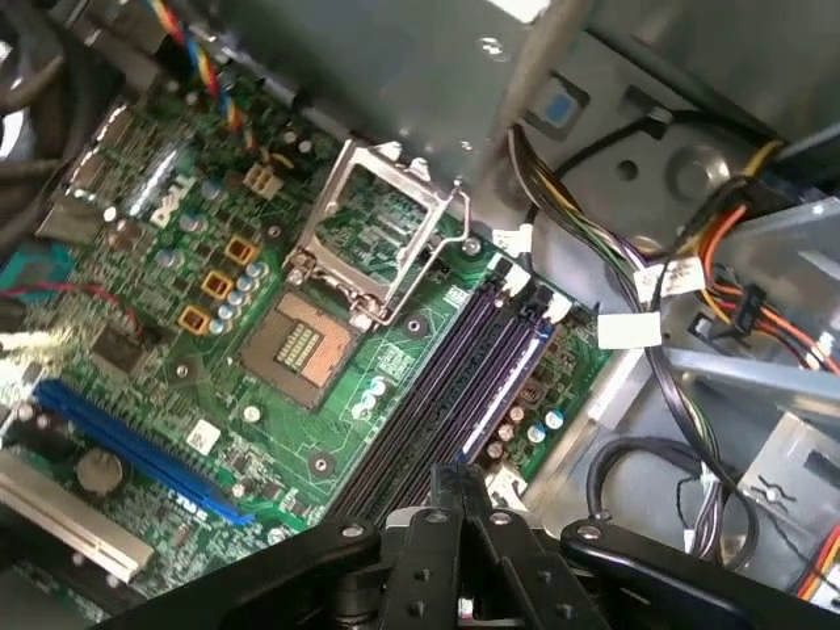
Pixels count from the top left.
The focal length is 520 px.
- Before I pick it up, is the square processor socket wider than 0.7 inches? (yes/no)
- Yes
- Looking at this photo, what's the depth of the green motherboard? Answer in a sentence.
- The green motherboard sits about 8.9 inches away.
